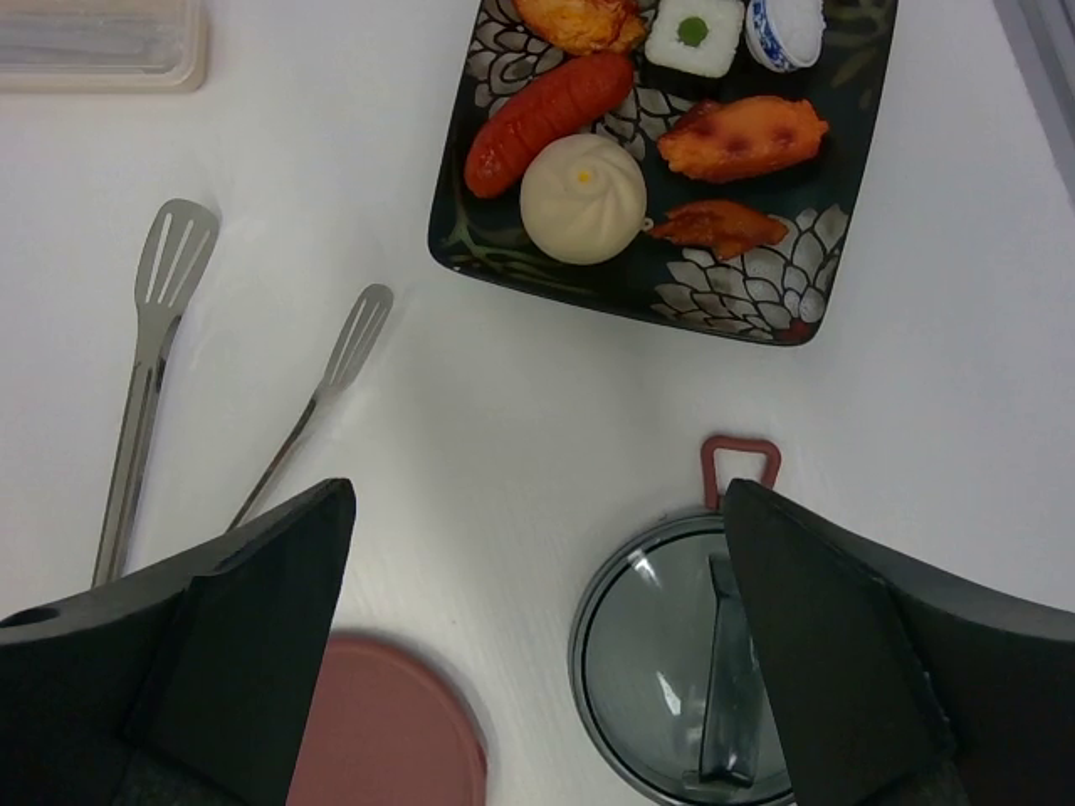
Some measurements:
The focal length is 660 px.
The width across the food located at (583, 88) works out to 0.03 m.
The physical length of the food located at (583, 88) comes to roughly 0.09 m.
